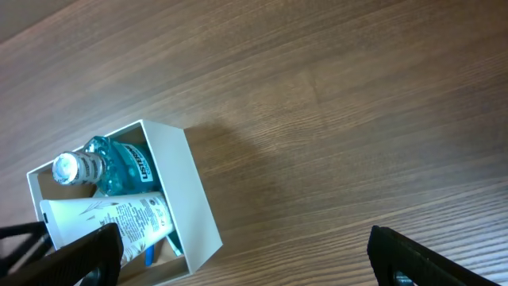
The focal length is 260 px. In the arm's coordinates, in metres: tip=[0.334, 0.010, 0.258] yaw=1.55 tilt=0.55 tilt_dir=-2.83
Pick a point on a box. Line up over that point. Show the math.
Box: at (152, 136)
Going straight down, the gripper lands at: (290, 184)
Gap right in the image ~ -0.158 m
Gap up in the image ~ 0.060 m
Image right, in the arm's axes = (cos(yaw), sin(yaw)) = (cos(1.55), sin(1.55)) = (0.021, 1.000)
Image up, in the arm's axes = (-sin(yaw), cos(yaw)) = (-1.000, 0.021)
Move = gap right * image right + gap up * image up = -0.158 * (0.021, 1.000) + 0.060 * (-1.000, 0.021) = (-0.063, -0.157) m
Target = tip + move = (0.334, 0.010) + (-0.063, -0.157) = (0.271, -0.147) m
Distance to move = sqrt((-0.063)**2 + (-0.157)**2) = 0.169 m
Lined up already (within 0.02 m)? 0.169 >= 0.02, so no
